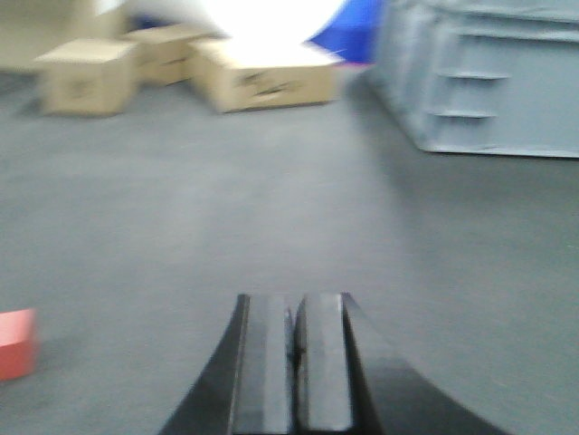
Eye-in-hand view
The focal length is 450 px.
- Which one's nearer, the magnetic block at (15,342) or the point at (543,65)? Answer in JSON.
- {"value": "magnetic block at (15,342)"}
- Can you estimate how far the magnetic block at (15,342) is from the point at (363,240) (inches)? Answer in JSON.
- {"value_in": 13.5}
- Is the point at (449,334) or the point at (346,366) the nearer one? Answer in JSON.
- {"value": "point at (346,366)"}
- the camera and the point at (74,218) less than 8.5 inches apart? Answer in JSON.
- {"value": false}
- In this picture, how far from the camera is the point at (363,240) (inches)? Answer in JSON.
- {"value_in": 20.1}
